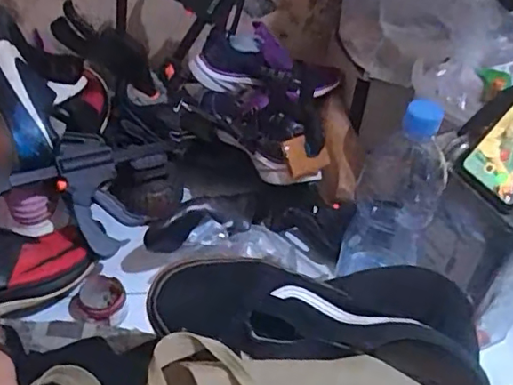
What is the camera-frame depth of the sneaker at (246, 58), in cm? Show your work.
Opposite edges: (188, 65), (340, 73)
Physical span across the view ≈ 25.6 cm
Apparent span = sqrt((340 - 188)^2 + (73 - 65)^2) = 152 px
Focal length ≈ 560 px
Distance from the camera = focal length * physical span / apparent span = 560 * 25.6 / 152 = 94.3 cm
